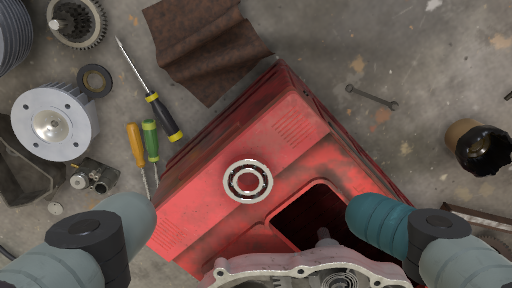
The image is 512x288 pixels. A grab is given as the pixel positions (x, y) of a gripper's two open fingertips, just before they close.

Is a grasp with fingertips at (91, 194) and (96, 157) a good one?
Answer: Yes

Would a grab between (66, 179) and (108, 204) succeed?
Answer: No

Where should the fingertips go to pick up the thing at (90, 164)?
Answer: [[85, 156], [108, 195]]

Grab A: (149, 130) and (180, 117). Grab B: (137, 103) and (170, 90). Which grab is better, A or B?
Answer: B

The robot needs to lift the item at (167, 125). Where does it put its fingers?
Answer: [[138, 94], [159, 83]]

